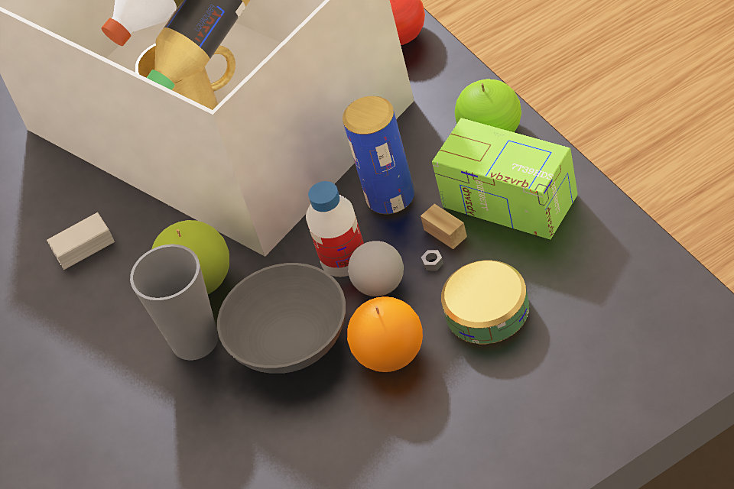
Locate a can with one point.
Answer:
(378, 154)

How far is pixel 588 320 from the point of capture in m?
1.796

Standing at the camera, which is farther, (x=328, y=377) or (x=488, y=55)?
(x=488, y=55)

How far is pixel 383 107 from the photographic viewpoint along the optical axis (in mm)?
1849

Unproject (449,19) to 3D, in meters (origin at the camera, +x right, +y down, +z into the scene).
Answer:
(0.156, -0.423, 3.415)

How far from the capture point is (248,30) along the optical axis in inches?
85.06

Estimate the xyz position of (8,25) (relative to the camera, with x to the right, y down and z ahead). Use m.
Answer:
(-0.384, -0.234, 1.943)

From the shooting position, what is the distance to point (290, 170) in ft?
6.246

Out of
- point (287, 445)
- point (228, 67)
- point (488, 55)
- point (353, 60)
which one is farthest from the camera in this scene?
point (488, 55)

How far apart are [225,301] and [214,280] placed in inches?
1.58

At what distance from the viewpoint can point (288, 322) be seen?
186.2 centimetres

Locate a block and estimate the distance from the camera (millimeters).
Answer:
(443, 226), 1879 millimeters

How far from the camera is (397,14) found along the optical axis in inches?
80.69

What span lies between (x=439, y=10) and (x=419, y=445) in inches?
71.44

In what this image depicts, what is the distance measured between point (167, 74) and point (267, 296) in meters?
0.279

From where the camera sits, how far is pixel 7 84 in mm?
2067

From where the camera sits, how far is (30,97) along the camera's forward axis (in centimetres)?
204.9

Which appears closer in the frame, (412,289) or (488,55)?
(412,289)

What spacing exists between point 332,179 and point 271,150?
12.6 cm
